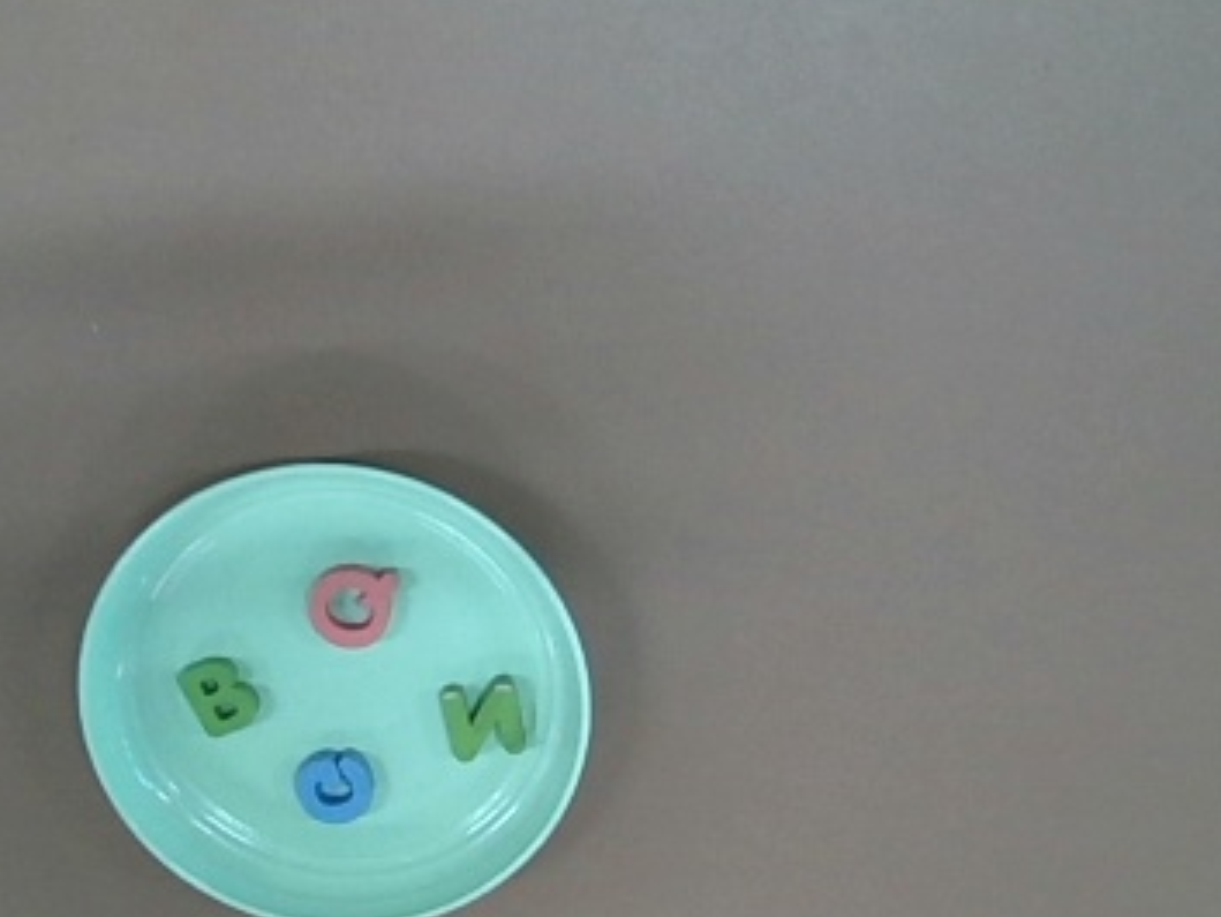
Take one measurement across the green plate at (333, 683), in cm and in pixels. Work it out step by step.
Real span: about 19.7 cm
Edge pixels: (81, 697), (589, 697)
Span in the image = 589 - 81 = 508 px
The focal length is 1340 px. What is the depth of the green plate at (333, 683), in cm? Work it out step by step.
Depth = focal length * real span / span in the image = 1340 * 19.7 / 508 = 52.0 cm
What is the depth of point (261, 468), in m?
0.51
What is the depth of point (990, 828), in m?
0.56
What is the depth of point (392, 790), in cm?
55.1
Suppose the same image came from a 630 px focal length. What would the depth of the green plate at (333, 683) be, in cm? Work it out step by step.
Depth = focal length * real span / span in the image = 630 * 19.7 / 508 = 24.4 cm
